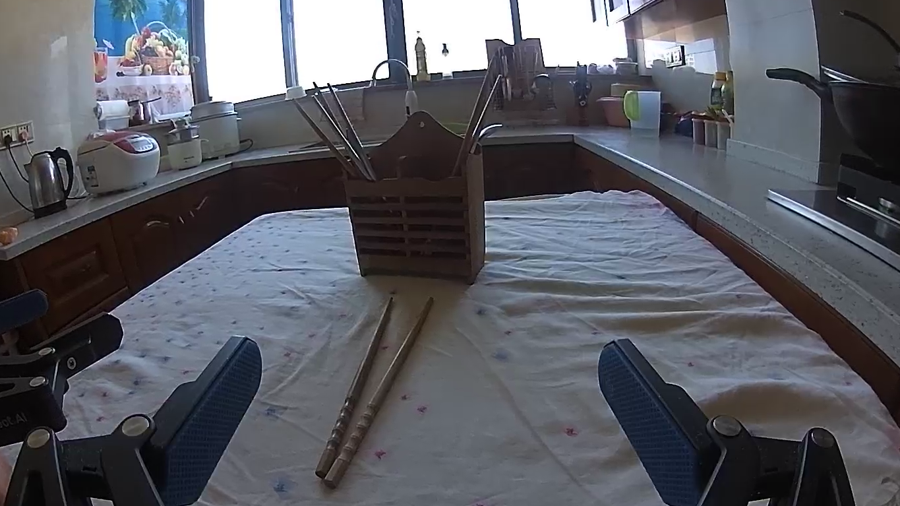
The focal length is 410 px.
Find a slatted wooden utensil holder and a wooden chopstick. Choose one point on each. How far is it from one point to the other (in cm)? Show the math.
Slatted wooden utensil holder: at (417, 220), depth ≈ 44.2 cm
Wooden chopstick: at (372, 408), depth ≈ 25.3 cm
Offset in the image plane ≈ 13.0 cm
Depth offset = 44.2 - 25.3 = 18.9 cm
Distance = sqrt(offset in the image plane^2 + depth offset^2) = sqrt(13.0^2 + 18.9^2) = 22.9 cm
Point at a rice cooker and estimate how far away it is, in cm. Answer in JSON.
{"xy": [113, 160], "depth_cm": 109.2}
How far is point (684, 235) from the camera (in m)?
0.495
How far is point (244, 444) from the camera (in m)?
0.218
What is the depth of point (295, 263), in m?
0.539
